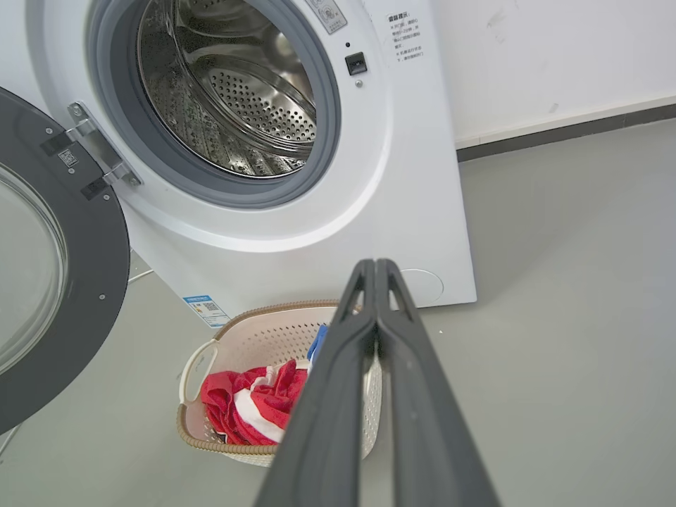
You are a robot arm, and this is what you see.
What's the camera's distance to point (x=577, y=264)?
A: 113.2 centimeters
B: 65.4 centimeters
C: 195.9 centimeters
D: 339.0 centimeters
B: 65.4 centimeters
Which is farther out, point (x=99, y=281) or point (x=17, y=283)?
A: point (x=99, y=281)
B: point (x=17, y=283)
A: point (x=99, y=281)
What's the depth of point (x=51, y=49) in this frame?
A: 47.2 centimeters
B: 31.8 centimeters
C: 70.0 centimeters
A: 47.2 centimeters
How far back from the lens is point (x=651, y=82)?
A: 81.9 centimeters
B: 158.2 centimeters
A: 81.9 centimeters
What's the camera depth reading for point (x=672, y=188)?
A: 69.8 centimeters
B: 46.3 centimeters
A: 69.8 centimeters
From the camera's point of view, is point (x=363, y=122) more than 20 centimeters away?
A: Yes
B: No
A: Yes
